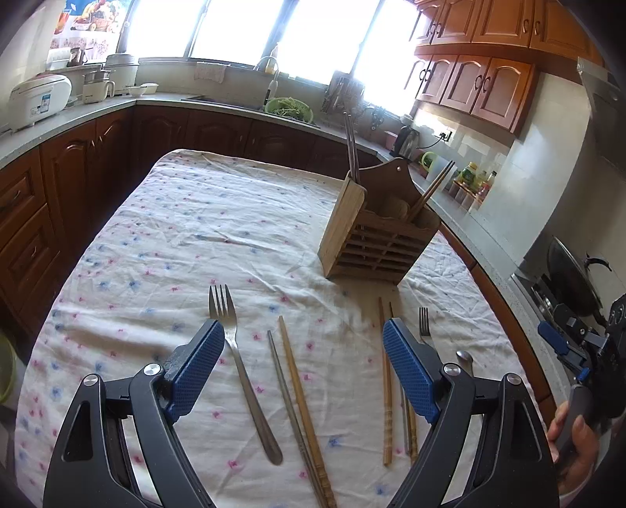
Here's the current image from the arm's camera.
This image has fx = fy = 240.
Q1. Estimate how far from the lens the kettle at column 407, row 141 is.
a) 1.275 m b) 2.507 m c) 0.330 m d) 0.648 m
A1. a

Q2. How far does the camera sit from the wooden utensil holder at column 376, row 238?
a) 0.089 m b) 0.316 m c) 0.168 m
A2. b

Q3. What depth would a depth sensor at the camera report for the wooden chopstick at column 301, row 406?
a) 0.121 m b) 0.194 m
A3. b

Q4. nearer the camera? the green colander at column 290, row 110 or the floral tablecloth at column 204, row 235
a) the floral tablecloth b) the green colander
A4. a

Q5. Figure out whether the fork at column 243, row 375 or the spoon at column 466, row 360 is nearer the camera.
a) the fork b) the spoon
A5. a

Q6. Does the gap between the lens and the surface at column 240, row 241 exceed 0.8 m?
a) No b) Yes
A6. a

